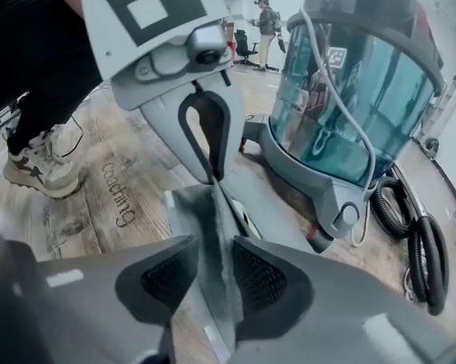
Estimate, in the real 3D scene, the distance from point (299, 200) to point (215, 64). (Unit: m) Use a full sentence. The distance of point (299, 200) from point (215, 64) is about 0.303 metres.
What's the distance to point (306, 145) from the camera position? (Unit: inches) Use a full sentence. Point (306, 145) lies at roughly 8.3 inches from the camera.
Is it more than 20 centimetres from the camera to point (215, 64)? no
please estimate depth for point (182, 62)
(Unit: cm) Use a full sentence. The z-distance from the camera to point (182, 62) is 7.6 centimetres.
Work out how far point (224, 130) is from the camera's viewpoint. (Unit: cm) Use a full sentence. Point (224, 130) is at a depth of 12.8 centimetres.
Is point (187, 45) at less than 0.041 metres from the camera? no
